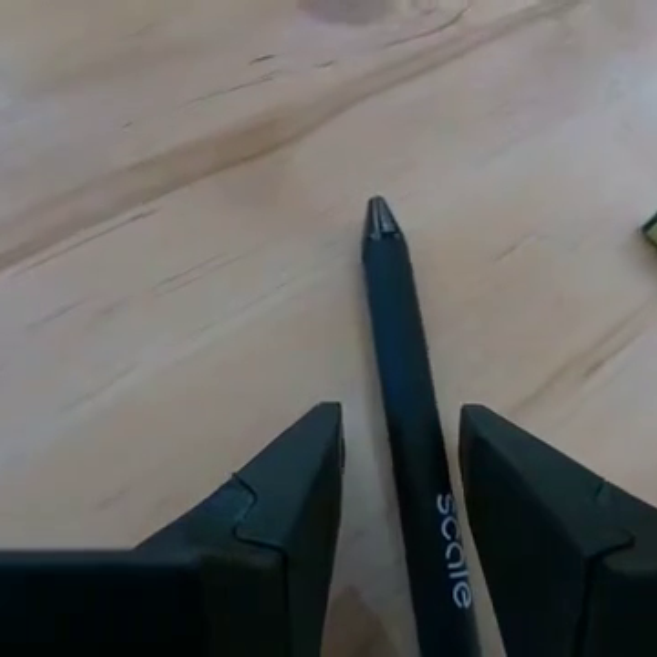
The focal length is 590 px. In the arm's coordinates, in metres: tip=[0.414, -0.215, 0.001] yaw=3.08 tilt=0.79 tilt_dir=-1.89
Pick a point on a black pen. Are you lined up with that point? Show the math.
Black pen: pixel (411, 438)
Going straight down, the gripper lands at: (404, 437)
Error right in the image ≈ 0.001 m
Error up in the image ≈ -0.001 m
Image right, in the arm's axes = (cos(yaw), sin(yaw)) = (cos(3.08), sin(3.08)) = (-0.998, 0.062)
Image up, in the arm's axes = (-sin(yaw), cos(yaw)) = (-0.062, -0.998)
Move = error right × image right + error up × image up = 0.001 × (-0.998, 0.062) + (-0.001) × (-0.062, -0.998) = (-0.001, 0.001) m
Goal = tip + move = (0.414, -0.215) + (-0.001, 0.001) = (0.413, -0.214) m
Length of the move = √((-0.001)² + 0.001²) = 0.001 m
Lined up (within 0.02 m)? 0.001 < 0.02, so yes
